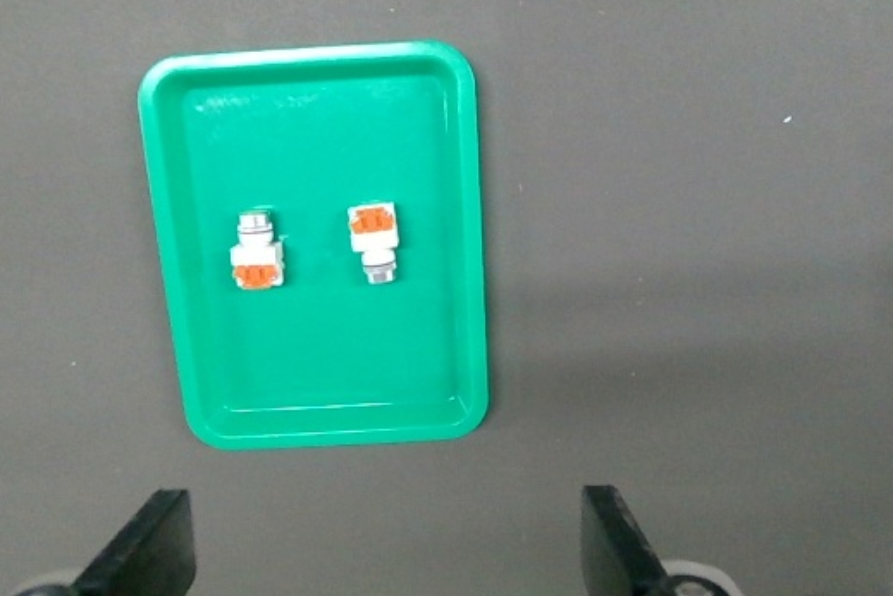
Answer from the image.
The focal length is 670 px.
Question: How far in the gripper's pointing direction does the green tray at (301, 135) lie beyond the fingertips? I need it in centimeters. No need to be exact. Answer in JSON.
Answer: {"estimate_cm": 40}

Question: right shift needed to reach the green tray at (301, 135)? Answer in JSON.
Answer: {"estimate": false}

